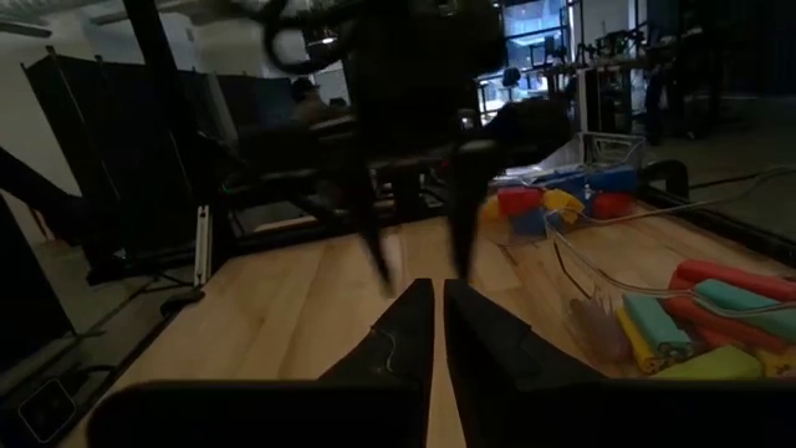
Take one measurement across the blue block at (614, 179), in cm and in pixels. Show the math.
Actual size ≈ 7.8 cm
Opposite edges: (587, 179), (637, 179)
Apparent size = 637 − 587 = 50 px
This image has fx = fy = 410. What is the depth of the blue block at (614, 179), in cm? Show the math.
Distance from the camera = focal length × actual size ÷ apparent size = 410 × 7.8 ÷ 50 = 64.0 cm
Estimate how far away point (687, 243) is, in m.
0.484
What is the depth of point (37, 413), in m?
0.355
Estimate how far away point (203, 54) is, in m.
3.734
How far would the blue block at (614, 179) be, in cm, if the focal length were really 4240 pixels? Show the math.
Distance from the camera = focal length × actual size ÷ apparent size = 4240 × 7.8 ÷ 50 = 661.4 cm
